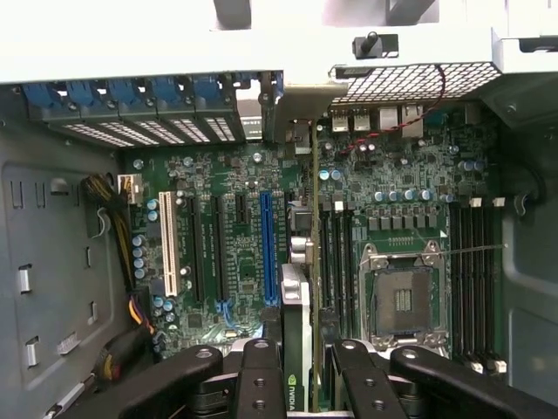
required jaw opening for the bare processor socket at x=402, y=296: 52 mm
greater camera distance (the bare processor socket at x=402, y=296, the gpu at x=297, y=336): the bare processor socket
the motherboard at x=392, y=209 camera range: 295 mm
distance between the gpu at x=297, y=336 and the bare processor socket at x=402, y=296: 197 mm
